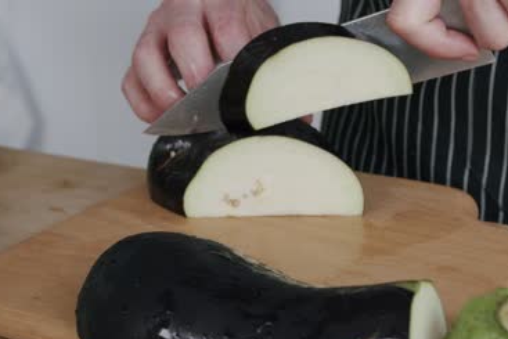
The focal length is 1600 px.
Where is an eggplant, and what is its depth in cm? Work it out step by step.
Pixel: (254, 176)
Edge pixels: (148, 170), (359, 181)
Apparent size = √((359 - 148)² + (181 - 170)²) = 211 px
Physical size ≈ 10.5 cm
Depth = focal length × physical size / apparent size = 1600 × 10.5 / 211 = 79.6 cm
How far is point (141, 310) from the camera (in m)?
0.645
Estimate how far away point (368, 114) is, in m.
0.912
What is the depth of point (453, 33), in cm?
77.7
